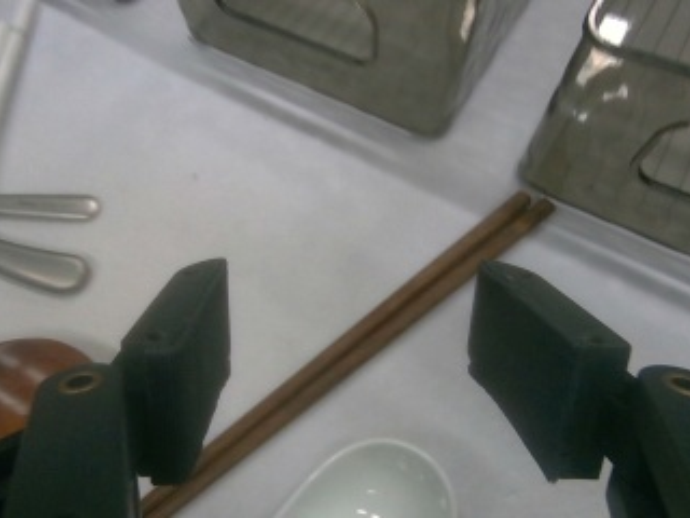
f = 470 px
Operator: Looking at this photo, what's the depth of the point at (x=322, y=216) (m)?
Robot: 0.206 meters.
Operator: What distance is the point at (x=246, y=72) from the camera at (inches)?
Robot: 9.4 inches.
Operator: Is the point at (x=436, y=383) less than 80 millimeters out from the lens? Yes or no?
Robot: No.
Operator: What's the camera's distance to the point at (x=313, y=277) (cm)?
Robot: 19.5 centimeters.
